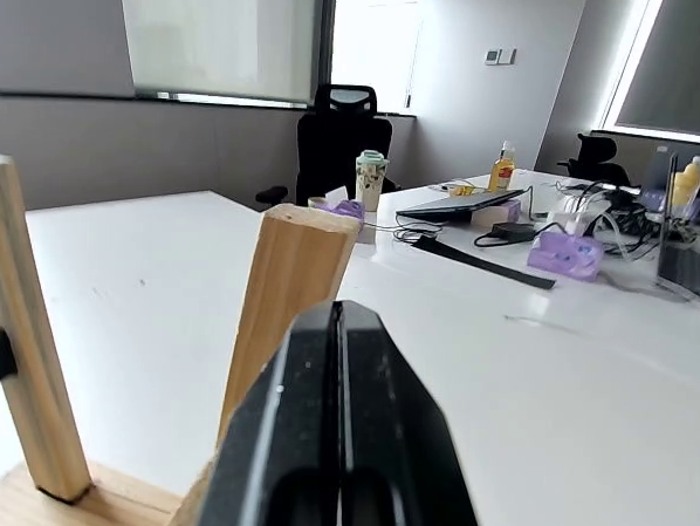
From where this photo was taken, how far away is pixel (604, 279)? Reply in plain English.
0.603 m, roughly.
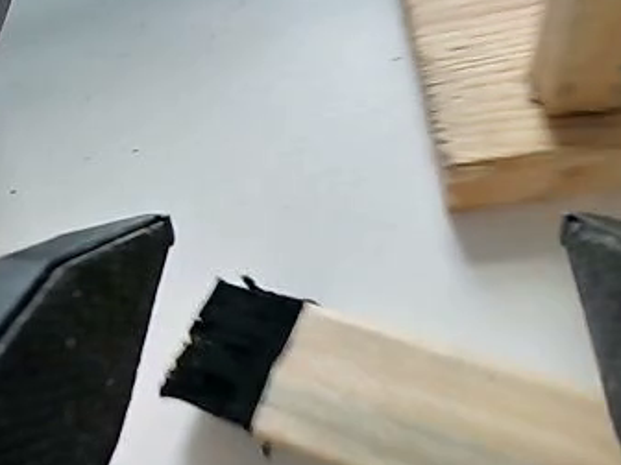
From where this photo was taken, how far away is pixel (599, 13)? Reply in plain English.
0.120 m, roughly.
